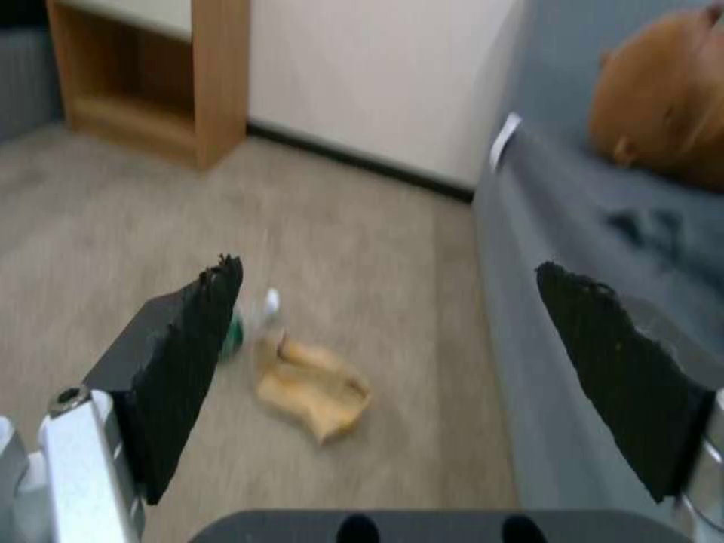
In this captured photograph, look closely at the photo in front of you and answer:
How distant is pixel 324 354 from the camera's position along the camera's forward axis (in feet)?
1.890

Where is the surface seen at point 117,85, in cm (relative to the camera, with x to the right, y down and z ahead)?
(-78.0, -44.5, 115.4)

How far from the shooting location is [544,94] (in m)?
0.977

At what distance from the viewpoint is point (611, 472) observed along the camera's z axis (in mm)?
327

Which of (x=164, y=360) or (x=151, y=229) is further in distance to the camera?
(x=151, y=229)

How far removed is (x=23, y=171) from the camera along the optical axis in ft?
2.834

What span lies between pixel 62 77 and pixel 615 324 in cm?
130.3

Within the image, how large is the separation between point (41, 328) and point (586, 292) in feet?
2.472

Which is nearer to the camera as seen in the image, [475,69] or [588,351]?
[588,351]

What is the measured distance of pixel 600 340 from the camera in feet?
0.310

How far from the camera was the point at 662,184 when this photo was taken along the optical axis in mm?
606

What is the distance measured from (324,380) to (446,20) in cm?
92.8

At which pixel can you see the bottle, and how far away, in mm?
(253,325), 652 mm

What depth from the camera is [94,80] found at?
106.8cm

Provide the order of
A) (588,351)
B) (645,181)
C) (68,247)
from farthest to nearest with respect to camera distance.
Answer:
(68,247), (645,181), (588,351)

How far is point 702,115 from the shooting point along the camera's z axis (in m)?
0.611

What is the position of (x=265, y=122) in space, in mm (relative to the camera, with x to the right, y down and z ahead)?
(-345, -395, 1286)

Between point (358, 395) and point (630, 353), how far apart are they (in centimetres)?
49.0
